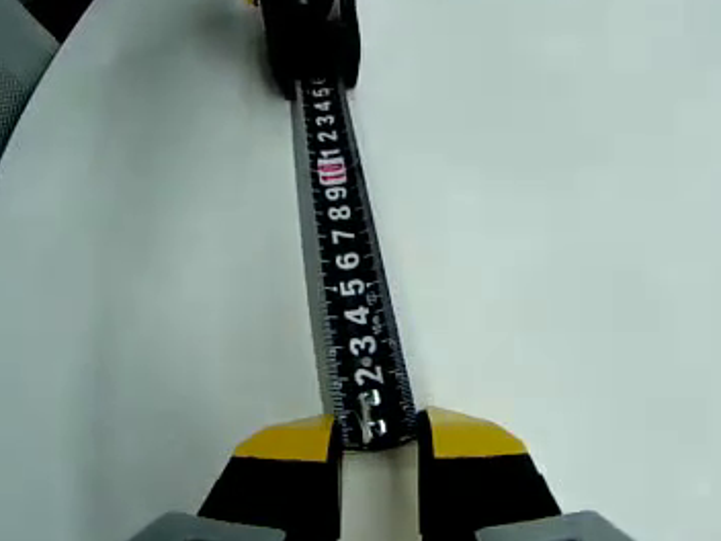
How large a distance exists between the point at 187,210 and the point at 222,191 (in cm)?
1.7

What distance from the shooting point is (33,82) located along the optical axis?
252 millimetres

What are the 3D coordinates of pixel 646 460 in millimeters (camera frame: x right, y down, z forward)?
(99, 71, 119)

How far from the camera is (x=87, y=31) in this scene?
0.873ft

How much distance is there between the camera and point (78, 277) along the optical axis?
16.2cm

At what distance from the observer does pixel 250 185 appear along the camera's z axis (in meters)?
0.18

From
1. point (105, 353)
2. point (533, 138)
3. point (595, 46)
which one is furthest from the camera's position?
point (595, 46)

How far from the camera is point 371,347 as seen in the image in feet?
0.43

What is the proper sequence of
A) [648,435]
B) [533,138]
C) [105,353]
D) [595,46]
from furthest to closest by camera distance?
[595,46] → [533,138] → [105,353] → [648,435]

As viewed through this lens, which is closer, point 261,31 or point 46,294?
point 46,294

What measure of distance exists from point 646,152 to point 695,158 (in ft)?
0.12

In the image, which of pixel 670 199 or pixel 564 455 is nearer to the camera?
pixel 564 455

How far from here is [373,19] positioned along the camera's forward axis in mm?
235

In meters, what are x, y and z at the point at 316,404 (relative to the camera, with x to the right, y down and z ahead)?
(-0.014, 0.044, 0.137)

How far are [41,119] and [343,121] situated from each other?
20.7 centimetres

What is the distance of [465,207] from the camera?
169 millimetres

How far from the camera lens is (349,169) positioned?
16.7 cm

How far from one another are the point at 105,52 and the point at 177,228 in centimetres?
18.9

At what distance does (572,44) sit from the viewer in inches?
8.67

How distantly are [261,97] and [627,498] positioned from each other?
23.9cm

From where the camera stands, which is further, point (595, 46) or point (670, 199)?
point (595, 46)

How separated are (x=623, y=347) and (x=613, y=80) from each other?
0.16 metres

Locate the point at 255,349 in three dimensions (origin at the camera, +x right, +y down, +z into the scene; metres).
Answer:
(-0.036, 0.028, 0.147)
